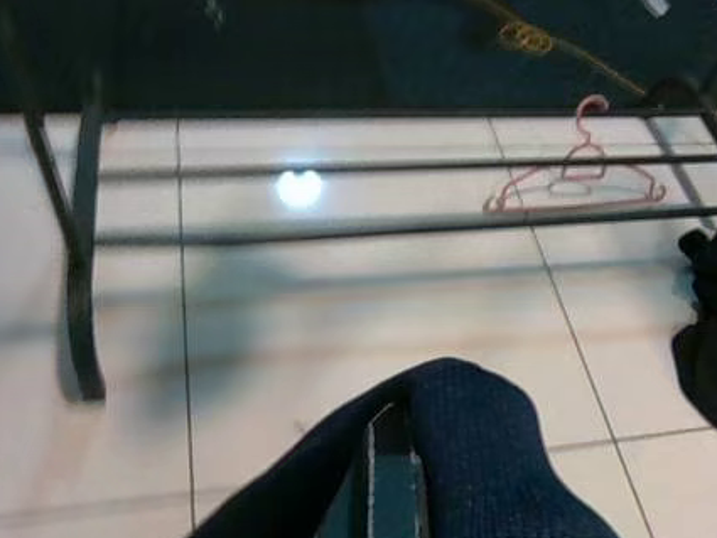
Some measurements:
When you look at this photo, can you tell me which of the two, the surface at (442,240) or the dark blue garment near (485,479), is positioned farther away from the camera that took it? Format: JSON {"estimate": "surface at (442,240)"}
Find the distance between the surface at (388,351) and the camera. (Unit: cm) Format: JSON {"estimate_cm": 87.8}
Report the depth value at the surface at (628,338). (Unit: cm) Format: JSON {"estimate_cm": 94.8}
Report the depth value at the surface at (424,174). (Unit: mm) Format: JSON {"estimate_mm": 1077}
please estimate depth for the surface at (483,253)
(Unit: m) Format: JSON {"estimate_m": 0.995}
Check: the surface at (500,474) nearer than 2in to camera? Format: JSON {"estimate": false}
